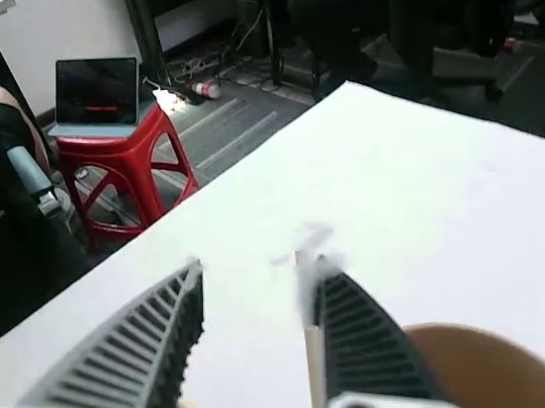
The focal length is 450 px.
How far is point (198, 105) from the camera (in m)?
2.206
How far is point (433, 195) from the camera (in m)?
0.456
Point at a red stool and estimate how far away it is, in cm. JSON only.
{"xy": [126, 162], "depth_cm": 124.3}
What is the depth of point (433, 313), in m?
0.359
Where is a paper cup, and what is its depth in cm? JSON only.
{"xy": [496, 379], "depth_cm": 15.4}
